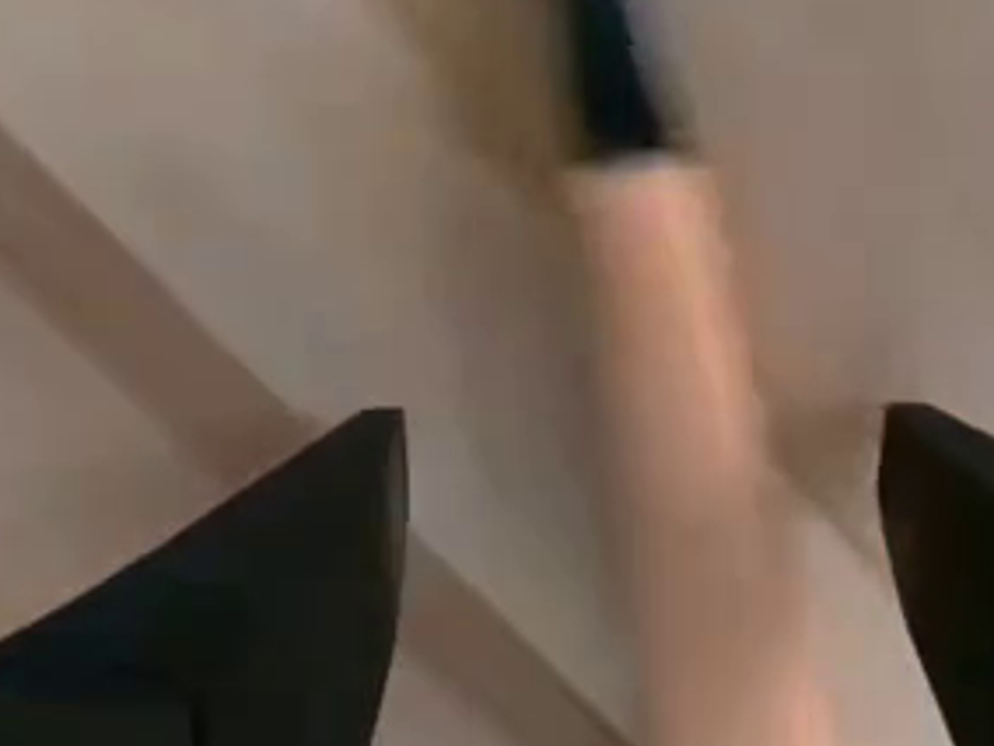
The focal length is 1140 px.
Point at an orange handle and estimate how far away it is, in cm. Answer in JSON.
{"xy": [733, 691], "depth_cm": 12.6}
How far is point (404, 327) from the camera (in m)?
0.12
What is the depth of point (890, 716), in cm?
14.0
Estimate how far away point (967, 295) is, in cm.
11.4
